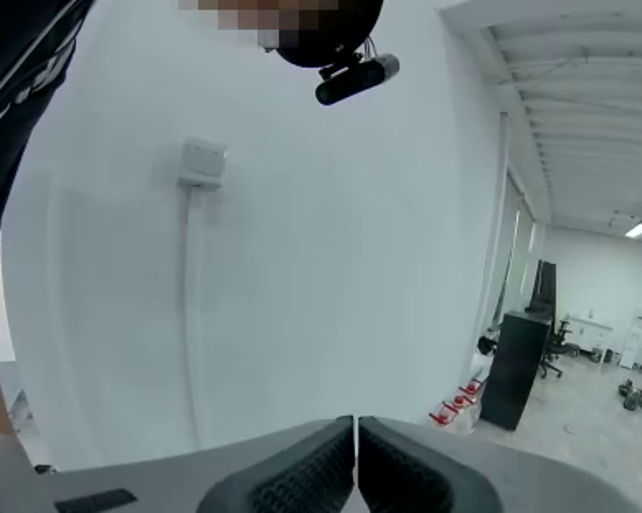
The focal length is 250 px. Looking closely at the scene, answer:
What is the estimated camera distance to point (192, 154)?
460 millimetres

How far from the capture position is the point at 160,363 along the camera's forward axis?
0.469 meters

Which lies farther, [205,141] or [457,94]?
[457,94]

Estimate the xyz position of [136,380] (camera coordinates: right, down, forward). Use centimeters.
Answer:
(-40.1, 24.3, 43.5)

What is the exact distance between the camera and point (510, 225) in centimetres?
280.1

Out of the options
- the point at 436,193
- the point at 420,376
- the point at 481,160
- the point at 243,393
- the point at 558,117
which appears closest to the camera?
the point at 243,393

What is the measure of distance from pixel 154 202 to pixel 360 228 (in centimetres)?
55.3

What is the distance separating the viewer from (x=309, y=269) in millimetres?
680

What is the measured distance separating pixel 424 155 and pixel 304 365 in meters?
0.918

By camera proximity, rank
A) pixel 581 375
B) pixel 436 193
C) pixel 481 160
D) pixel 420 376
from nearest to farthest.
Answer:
pixel 436 193 → pixel 420 376 → pixel 481 160 → pixel 581 375

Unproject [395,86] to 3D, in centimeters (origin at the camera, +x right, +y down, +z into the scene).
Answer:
(24.4, -61.7, 79.8)

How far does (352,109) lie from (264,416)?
93.3cm

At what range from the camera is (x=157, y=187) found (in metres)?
0.453

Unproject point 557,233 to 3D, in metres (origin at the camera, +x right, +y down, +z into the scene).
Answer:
(4.773, -0.663, 3.824)

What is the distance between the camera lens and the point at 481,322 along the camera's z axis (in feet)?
5.523

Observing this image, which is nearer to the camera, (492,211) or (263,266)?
(263,266)

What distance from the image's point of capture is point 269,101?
22.07 inches

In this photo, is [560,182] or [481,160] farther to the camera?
[560,182]

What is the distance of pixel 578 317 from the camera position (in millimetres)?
3308

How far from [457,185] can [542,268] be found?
14.245 feet

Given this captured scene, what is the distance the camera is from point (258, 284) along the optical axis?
59.6 cm

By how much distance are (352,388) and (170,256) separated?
74.2 centimetres

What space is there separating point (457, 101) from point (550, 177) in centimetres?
293.4
